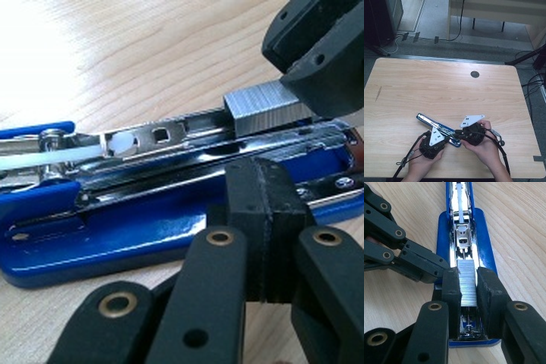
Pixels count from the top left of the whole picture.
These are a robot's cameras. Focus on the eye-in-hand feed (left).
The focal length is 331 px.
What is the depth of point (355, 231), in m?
0.12
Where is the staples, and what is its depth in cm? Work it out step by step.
Pixel: (266, 106)
Endpoints: (261, 83), (274, 127)
Apparent size = √((274 − 261)² + (127 − 83)²) = 46 px
Physical size ≈ 1.4 cm
Depth = focal length × physical size ÷ apparent size = 331 × 1.4 ÷ 46 = 10.1 cm
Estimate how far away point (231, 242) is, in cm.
6.9
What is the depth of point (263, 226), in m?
0.07
